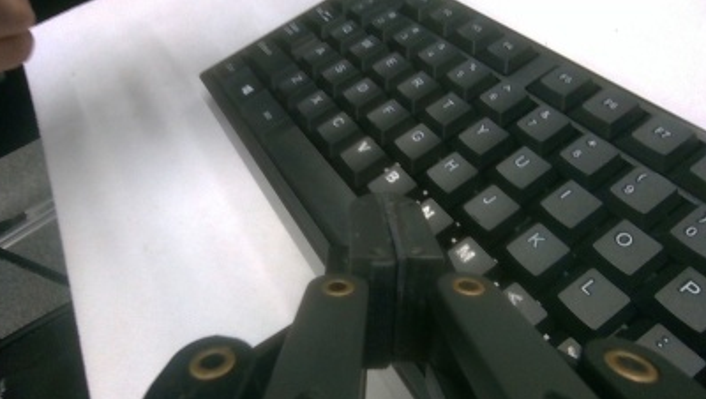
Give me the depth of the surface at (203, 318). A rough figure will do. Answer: about 143 millimeters
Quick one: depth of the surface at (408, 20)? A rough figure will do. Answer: about 189 millimeters
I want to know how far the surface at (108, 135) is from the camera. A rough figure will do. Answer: about 213 millimeters
